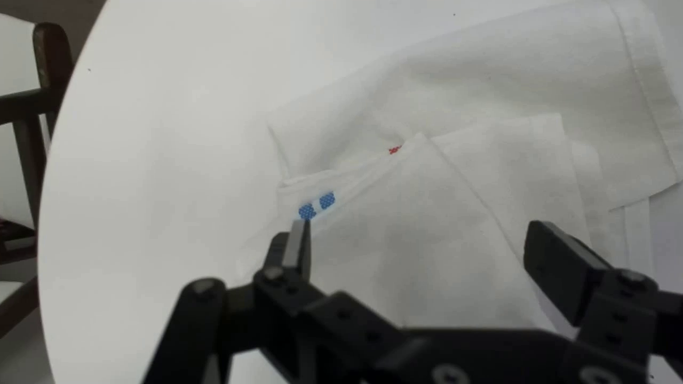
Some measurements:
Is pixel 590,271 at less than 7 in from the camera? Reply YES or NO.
YES.

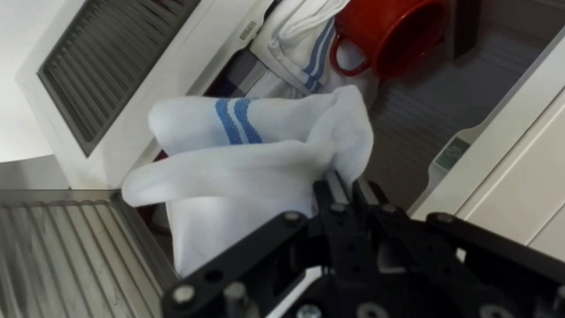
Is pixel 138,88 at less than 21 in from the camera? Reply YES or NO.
YES.

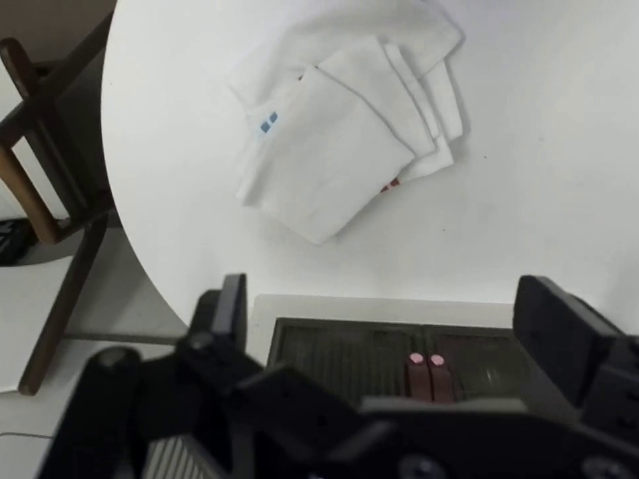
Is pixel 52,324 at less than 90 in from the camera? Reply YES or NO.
YES.

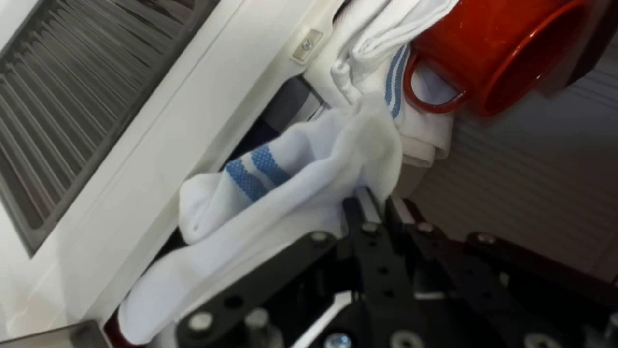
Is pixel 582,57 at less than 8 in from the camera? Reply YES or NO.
NO.

